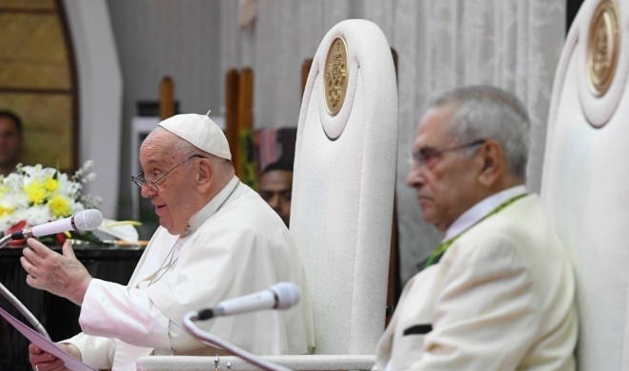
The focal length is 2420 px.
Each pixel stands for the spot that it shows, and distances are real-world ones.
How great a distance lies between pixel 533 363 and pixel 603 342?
15cm

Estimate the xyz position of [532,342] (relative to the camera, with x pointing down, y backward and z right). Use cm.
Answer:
(30, -466, 42)

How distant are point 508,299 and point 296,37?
45.3 ft

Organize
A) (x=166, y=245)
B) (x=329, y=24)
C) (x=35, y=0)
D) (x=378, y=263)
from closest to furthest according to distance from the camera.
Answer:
(x=378, y=263) < (x=166, y=245) < (x=329, y=24) < (x=35, y=0)

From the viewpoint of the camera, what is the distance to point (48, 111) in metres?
23.0

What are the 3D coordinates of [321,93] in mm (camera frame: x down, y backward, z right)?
(-296, -7786, 23)

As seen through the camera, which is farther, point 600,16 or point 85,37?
point 85,37

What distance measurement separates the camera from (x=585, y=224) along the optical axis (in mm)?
5090

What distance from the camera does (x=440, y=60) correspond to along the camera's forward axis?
11698 mm

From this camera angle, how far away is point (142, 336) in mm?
6822

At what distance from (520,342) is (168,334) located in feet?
7.83

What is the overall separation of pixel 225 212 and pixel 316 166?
41cm

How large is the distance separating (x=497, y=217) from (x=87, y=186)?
1845 centimetres

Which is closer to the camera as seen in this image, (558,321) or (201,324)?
(558,321)

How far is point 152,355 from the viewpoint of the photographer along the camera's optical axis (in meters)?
7.18

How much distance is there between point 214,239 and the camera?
7.08 meters

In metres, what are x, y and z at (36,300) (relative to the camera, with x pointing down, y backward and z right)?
(0.44, -9.26, -1.06)

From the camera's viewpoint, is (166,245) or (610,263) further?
(166,245)

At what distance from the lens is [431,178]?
16.3 ft

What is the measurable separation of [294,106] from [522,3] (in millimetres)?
9175

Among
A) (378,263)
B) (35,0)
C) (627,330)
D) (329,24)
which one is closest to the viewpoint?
(627,330)

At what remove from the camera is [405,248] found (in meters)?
12.7

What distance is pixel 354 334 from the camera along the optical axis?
6811 millimetres
